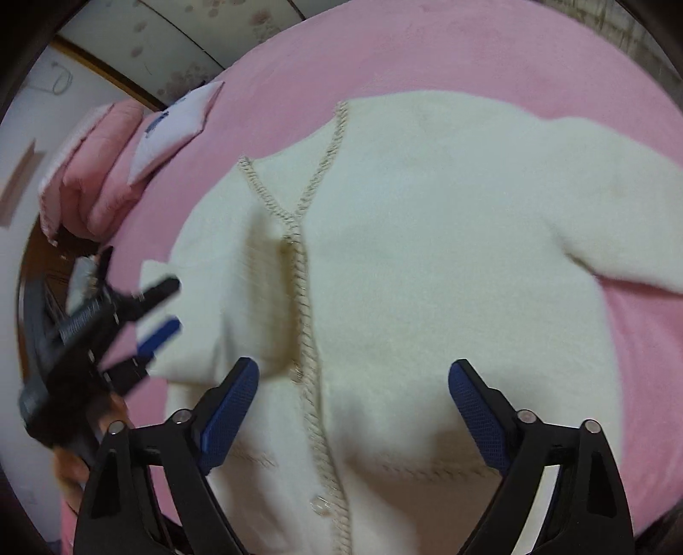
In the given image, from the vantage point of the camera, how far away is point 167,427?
68 millimetres
